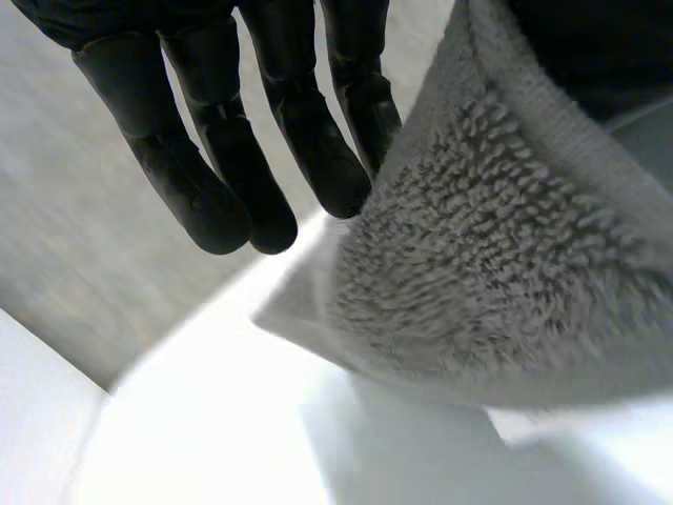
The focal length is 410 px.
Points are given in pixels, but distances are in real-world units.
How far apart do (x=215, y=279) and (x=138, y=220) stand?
0.433 ft

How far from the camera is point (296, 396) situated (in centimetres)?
28.8

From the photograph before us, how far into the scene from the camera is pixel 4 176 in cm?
49.9

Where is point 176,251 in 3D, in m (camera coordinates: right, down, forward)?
(-0.228, -0.006, 0.582)

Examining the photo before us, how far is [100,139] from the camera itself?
1.717 ft

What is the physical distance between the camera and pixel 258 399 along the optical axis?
1.028 ft

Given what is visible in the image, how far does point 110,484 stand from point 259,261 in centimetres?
32.8

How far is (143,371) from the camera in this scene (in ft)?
1.769

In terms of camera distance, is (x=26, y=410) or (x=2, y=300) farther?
(x=2, y=300)

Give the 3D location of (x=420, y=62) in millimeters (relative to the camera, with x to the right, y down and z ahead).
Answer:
(129, -302, 640)

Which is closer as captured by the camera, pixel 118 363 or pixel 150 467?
pixel 150 467

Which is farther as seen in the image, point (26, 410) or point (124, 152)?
point (124, 152)

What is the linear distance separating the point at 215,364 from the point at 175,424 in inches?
2.55

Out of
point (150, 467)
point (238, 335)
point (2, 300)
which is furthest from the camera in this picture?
point (2, 300)

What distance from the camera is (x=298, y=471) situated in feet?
0.775

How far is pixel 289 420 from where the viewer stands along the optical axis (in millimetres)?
274

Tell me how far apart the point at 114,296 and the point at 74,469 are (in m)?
0.222

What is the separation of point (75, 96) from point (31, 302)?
0.894 ft

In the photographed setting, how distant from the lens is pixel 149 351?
59.5 cm

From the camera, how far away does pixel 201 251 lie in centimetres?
59.2

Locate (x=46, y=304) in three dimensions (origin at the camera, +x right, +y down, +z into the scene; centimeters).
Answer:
(-38.7, 6.5, 54.4)

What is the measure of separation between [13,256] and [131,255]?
138mm

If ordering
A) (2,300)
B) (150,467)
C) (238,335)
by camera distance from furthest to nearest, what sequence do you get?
(2,300) > (238,335) > (150,467)
